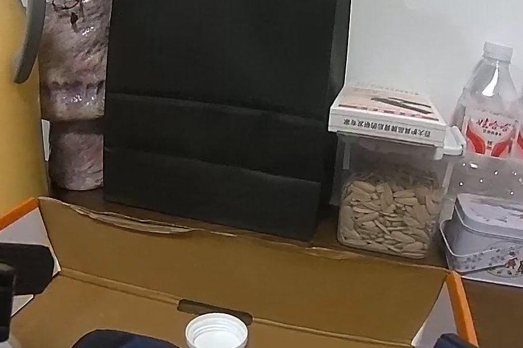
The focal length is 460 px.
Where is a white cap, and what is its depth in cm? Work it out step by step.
Pixel: (214, 337)
Edge pixels: (186, 339), (247, 339)
Size in pixels = 247 - 186 = 61 px
Real size ≈ 4.0 cm
Distance = focal length * real size / size in pixels = 460 * 4.0 / 61 = 30.2 cm
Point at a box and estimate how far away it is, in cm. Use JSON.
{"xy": [498, 241], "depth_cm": 40.1}
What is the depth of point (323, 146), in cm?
42.6
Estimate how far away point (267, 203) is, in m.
0.462
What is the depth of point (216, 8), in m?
0.405
